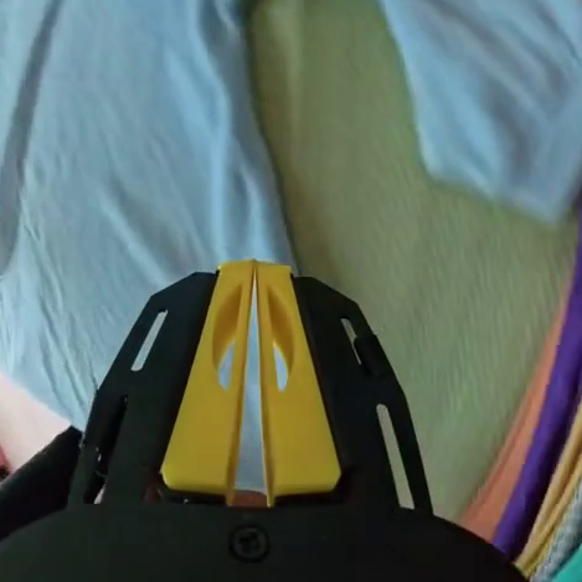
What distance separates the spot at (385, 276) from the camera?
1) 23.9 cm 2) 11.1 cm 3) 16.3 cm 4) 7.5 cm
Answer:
1
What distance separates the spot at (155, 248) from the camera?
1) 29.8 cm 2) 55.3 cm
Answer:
1
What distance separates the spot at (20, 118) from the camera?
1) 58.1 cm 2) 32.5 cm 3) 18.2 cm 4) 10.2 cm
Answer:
2
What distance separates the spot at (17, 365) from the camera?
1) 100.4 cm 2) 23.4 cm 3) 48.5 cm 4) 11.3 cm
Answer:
3
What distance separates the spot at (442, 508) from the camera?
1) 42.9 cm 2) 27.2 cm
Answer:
2
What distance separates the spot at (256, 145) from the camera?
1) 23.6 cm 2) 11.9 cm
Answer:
1
